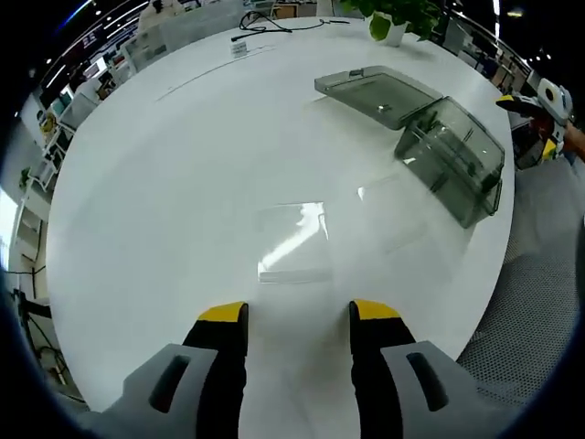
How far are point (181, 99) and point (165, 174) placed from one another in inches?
7.04

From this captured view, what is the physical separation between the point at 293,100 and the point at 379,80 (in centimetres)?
13.5

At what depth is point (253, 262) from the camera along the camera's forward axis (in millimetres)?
136

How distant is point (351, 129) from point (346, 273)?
15.2 cm

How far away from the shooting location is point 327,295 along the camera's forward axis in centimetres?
12.6

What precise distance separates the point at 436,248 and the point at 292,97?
0.24 m

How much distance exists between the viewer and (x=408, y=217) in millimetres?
149

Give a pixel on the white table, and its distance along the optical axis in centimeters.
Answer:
[165,202], 15.8 centimeters

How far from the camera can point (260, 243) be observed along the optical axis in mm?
142

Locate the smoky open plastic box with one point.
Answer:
(452, 160)

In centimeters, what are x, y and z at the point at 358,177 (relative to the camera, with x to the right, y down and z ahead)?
(5.6, -3.7, 16.5)

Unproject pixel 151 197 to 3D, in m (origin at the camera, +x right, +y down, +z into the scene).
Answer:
(-0.155, -0.023, 0.161)

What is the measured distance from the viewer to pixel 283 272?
0.438 feet

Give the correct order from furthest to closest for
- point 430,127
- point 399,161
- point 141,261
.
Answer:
point 430,127 > point 399,161 > point 141,261

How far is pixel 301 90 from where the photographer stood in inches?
8.94

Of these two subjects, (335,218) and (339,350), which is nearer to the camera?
(339,350)

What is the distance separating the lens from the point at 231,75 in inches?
10.30

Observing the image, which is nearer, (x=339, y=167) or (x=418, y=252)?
(x=418, y=252)

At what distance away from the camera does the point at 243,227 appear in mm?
147
